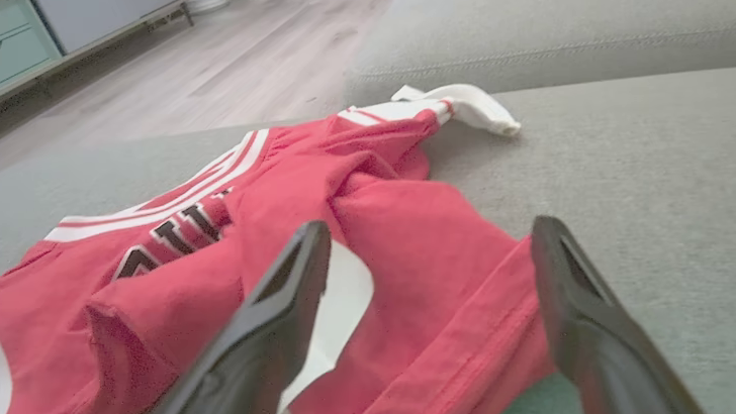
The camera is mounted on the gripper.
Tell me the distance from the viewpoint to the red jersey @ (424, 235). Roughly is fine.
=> About 17 centimeters.
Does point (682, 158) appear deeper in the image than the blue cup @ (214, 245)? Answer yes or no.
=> I can't answer that: there isn't a blue cup in the photo.
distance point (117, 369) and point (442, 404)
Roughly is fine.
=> About 13 centimeters.
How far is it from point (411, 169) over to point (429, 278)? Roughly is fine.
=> About 13 centimeters.
